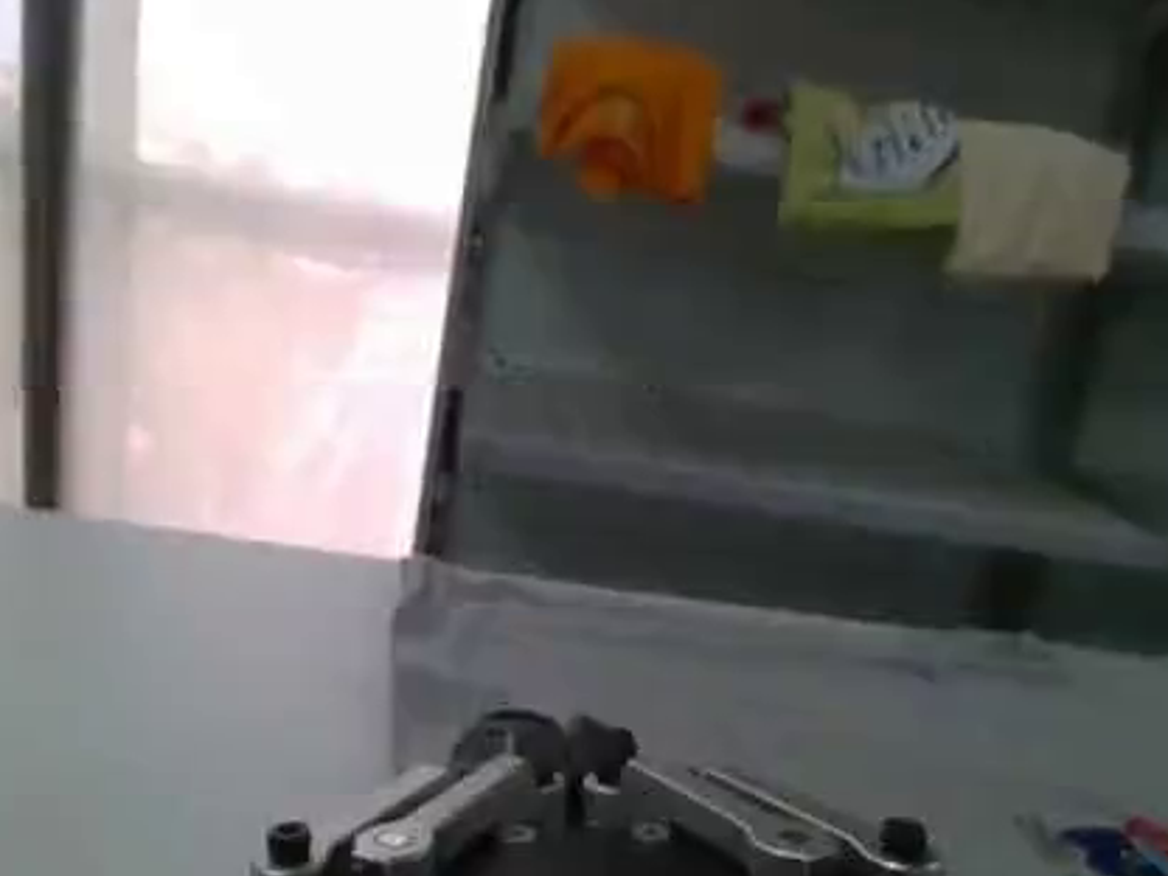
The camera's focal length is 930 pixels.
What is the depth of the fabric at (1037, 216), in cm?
96.2
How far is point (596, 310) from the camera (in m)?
1.364
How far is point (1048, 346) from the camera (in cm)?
141.1
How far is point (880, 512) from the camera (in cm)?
107.2
